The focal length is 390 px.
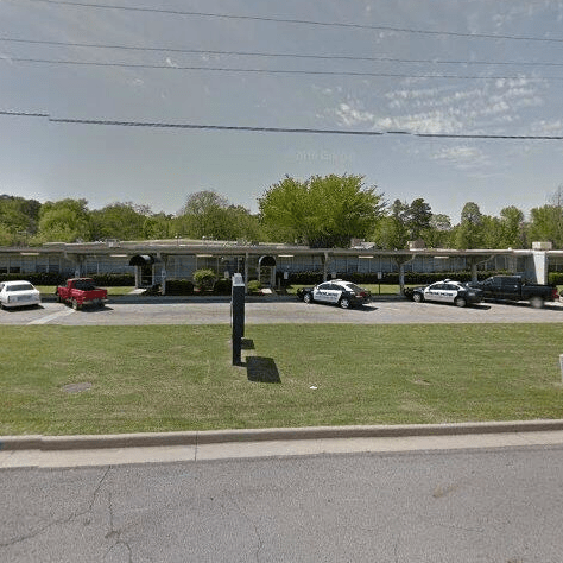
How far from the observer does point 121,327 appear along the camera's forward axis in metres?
15.8

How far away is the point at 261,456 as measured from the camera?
5739 millimetres

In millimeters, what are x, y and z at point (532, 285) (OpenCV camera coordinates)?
(16291, 175, 25808)

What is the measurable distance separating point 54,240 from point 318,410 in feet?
220

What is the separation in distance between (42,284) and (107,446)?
34515 millimetres

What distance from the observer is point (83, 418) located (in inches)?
259

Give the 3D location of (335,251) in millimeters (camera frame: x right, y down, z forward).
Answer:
(4076, -2379, 29629)

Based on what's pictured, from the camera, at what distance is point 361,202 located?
4802 centimetres

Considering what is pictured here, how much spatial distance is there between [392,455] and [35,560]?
14.3ft

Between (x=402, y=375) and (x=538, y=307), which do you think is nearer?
(x=402, y=375)

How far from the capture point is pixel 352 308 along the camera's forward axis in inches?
934

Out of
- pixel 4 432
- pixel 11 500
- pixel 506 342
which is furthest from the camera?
pixel 506 342

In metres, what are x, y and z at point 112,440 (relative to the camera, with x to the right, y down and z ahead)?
(-2.47, 2.29, 5.93)

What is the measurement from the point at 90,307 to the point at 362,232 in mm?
35041

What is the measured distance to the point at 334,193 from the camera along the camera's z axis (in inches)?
1880

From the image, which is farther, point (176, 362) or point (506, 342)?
point (506, 342)

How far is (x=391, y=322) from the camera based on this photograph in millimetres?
18234

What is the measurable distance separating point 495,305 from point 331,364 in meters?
19.6

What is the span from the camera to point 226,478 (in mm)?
5143

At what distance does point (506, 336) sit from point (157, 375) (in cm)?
1254

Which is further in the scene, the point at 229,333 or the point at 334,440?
the point at 229,333

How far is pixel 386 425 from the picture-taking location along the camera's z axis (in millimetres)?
6636

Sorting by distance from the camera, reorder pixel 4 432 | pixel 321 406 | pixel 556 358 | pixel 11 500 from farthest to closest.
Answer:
1. pixel 556 358
2. pixel 321 406
3. pixel 4 432
4. pixel 11 500
